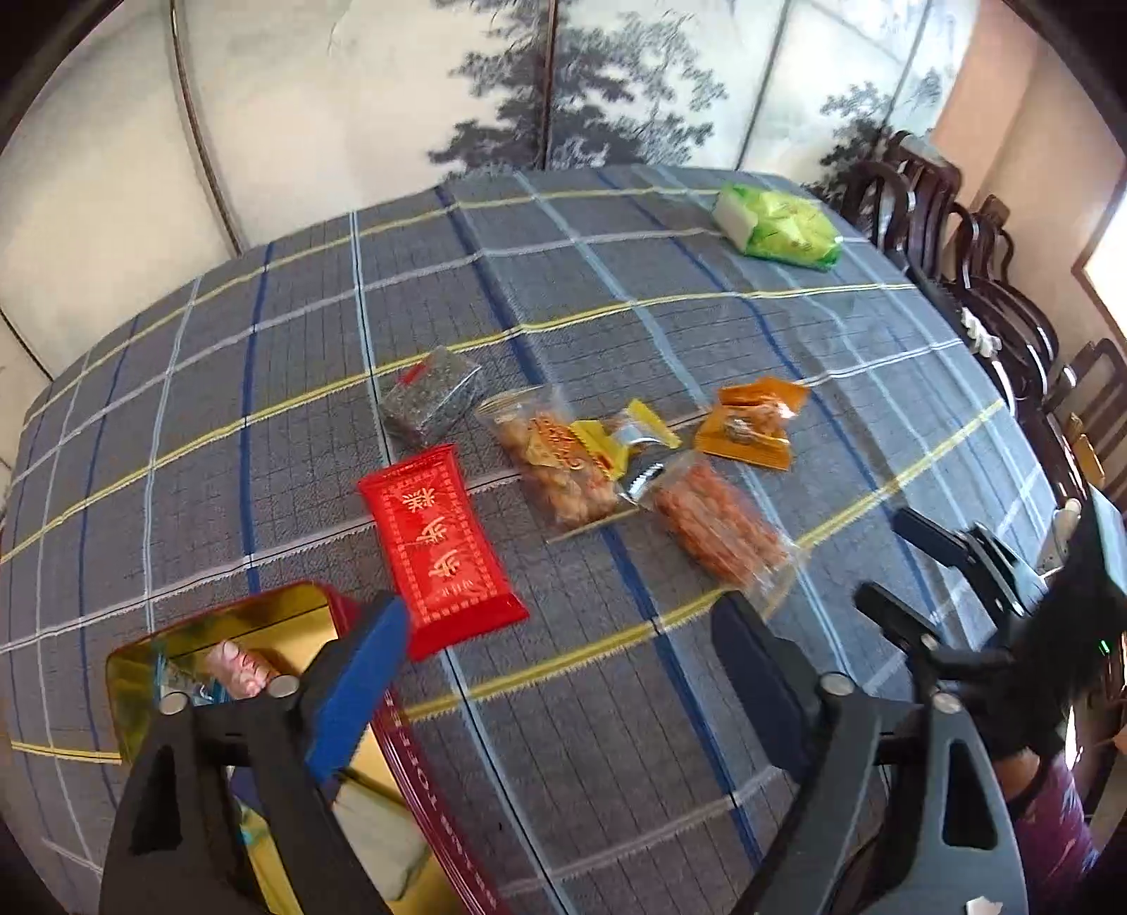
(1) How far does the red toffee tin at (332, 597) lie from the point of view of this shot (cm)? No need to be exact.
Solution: 16 cm
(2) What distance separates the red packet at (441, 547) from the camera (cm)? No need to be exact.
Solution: 21 cm
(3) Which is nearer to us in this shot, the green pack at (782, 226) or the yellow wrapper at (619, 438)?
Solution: the yellow wrapper
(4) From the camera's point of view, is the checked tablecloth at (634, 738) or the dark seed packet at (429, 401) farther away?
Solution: the dark seed packet
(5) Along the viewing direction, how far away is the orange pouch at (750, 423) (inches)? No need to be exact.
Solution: 10 in
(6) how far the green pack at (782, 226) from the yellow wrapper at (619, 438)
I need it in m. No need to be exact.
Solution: 0.34 m
